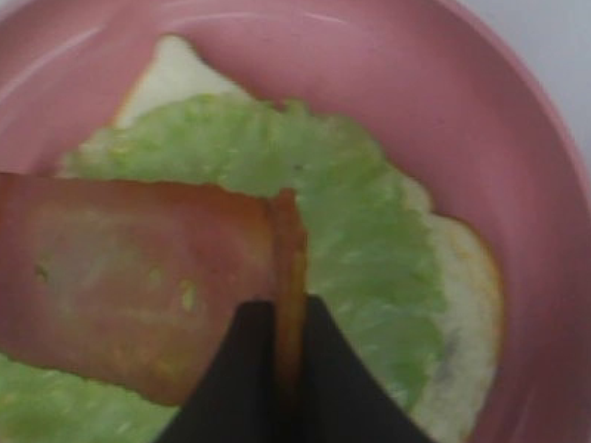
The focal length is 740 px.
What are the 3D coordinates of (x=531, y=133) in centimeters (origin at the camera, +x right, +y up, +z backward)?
(6.9, 2.6, -21.7)

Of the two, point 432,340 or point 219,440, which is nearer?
point 219,440

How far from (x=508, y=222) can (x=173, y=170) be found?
0.351ft

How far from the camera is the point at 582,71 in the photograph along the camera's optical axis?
0.25 metres

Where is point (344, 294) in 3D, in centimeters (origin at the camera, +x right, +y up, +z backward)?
(1.3, -1.9, -19.9)

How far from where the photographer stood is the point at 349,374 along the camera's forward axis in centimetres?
9.4

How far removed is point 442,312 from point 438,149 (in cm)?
5.1

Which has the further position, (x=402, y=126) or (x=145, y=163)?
(x=402, y=126)

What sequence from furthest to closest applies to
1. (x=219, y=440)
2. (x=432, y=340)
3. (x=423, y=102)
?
(x=423, y=102)
(x=432, y=340)
(x=219, y=440)

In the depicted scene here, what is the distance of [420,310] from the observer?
0.673ft

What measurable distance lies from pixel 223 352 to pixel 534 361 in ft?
0.50

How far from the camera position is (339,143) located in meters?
0.20

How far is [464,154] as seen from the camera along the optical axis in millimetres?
229

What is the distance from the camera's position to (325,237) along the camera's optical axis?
19.7 cm

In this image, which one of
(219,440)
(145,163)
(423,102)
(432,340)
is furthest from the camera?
(423,102)

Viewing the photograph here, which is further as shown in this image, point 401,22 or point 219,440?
point 401,22

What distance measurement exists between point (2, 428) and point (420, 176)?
13.5cm

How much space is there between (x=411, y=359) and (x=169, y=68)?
10.2cm

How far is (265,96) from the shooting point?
217 millimetres

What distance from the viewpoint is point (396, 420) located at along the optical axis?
0.09 m

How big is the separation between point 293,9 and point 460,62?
0.171ft

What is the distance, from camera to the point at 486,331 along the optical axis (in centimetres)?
21.4

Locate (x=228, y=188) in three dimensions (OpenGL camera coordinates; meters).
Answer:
(-0.017, 0.009, -0.191)
